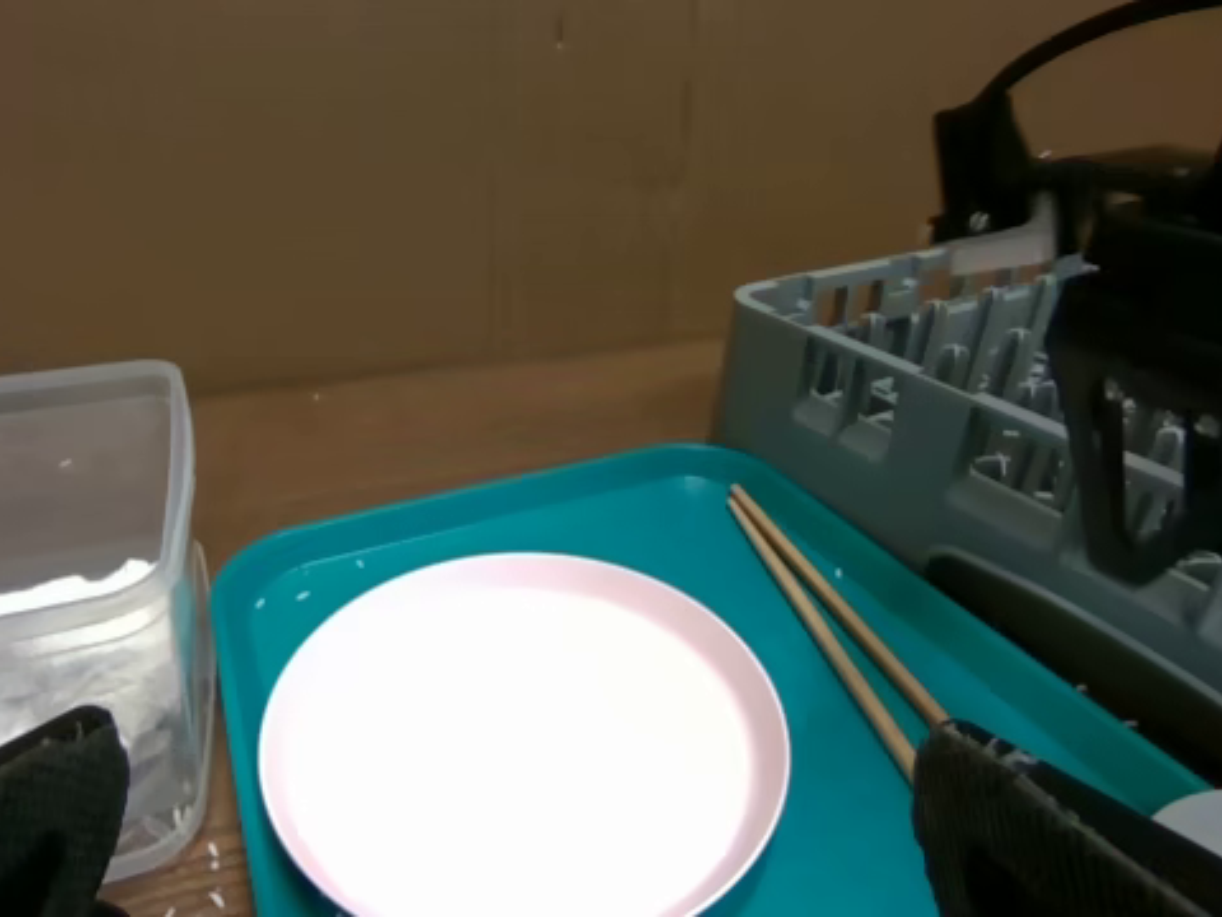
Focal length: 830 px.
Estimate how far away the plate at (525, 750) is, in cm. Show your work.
Actual size ≈ 18.5 cm
Edges: (260, 734), (787, 734)
Apparent size = 787 - 260 = 527 px
Distance from the camera = focal length × actual size / apparent size = 830 × 18.5 / 527 = 29.1 cm
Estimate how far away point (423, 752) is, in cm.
30.2
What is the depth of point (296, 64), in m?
0.504
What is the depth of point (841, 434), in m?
0.421
